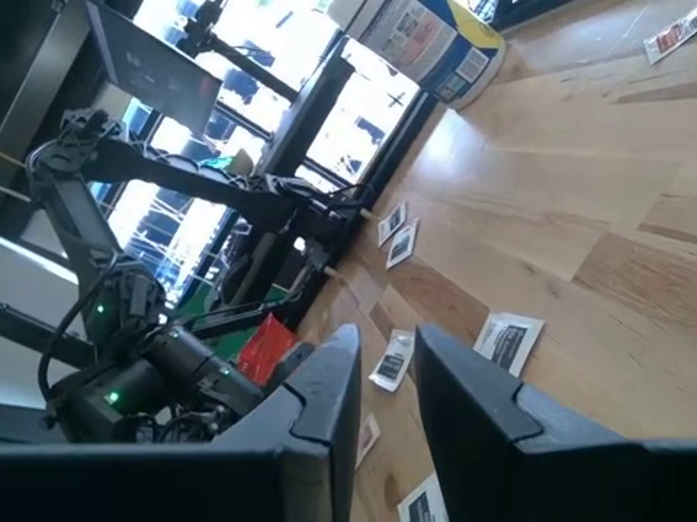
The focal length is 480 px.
1. In the wrist cam, what up/down offset separates the end effector's pointing axis from the white packet at column 389, row 370?
(A) up: 7.4 inches (B) down: 7.4 inches
B
2. The white packet at column 389, row 370 — how far ahead of the fingertips along the approach axis?
(A) 10.9 inches (B) 1.1 inches (C) 2.4 inches (D) 5.1 inches
A
